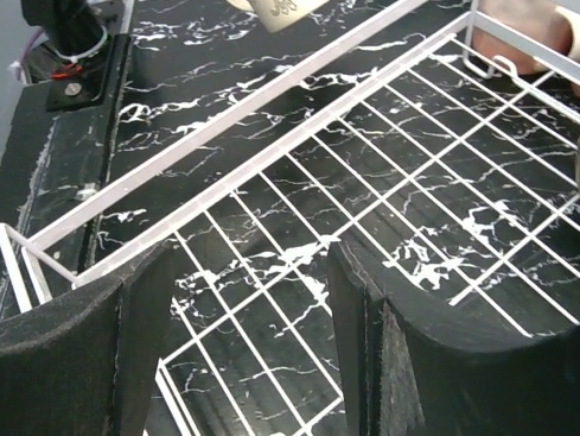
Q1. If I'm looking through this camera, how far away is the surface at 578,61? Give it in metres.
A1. 0.359 m

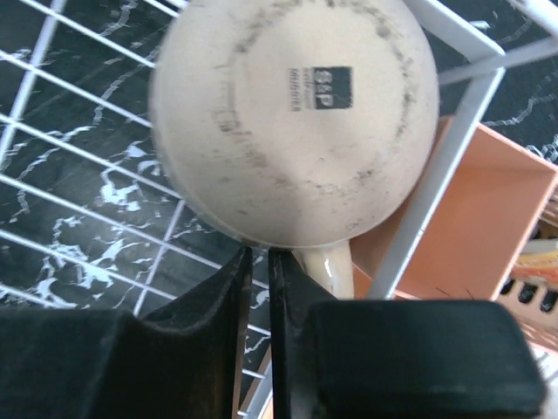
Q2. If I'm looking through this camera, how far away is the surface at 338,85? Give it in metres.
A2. 0.090 m

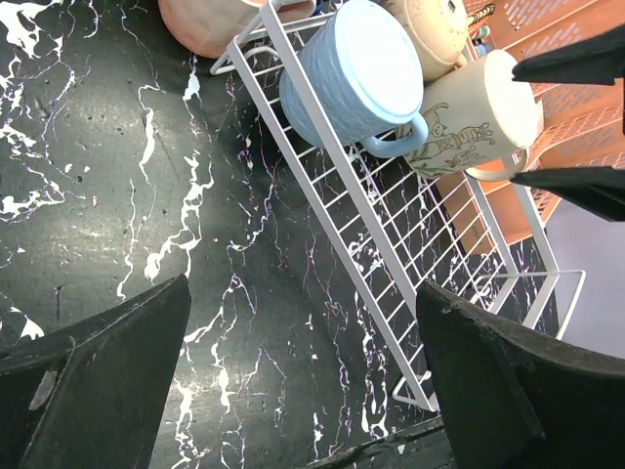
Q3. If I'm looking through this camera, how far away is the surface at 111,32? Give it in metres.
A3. 0.303 m

